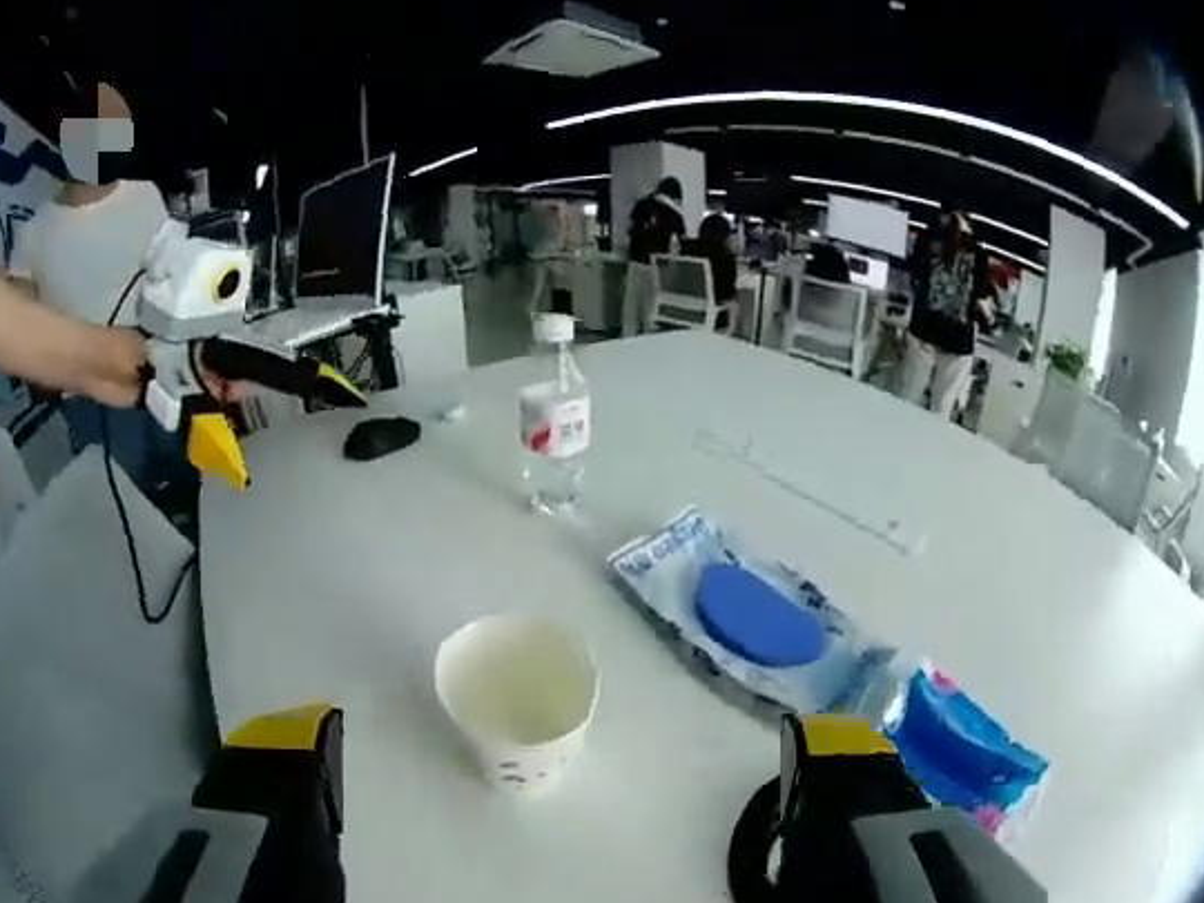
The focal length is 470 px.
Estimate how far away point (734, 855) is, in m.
0.17
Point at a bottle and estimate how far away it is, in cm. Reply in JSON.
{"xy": [554, 409], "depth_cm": 36.9}
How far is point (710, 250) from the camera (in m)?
2.73
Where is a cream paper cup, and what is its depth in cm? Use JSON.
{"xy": [516, 678], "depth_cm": 22.8}
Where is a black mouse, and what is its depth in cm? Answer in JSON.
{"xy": [375, 438], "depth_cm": 53.0}
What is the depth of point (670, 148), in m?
4.01
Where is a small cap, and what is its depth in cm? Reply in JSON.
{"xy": [549, 326], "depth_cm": 34.7}
